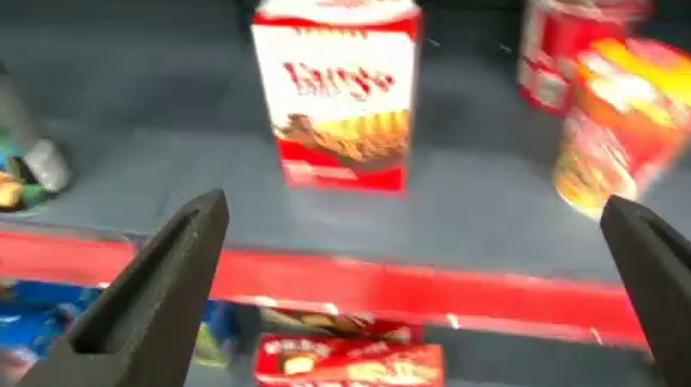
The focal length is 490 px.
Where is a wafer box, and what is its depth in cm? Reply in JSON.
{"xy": [338, 81], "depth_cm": 32.8}
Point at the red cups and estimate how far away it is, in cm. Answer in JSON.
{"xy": [633, 111], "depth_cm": 30.2}
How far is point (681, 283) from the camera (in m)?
0.092
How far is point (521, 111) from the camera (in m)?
0.474
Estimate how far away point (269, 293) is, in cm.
37.4
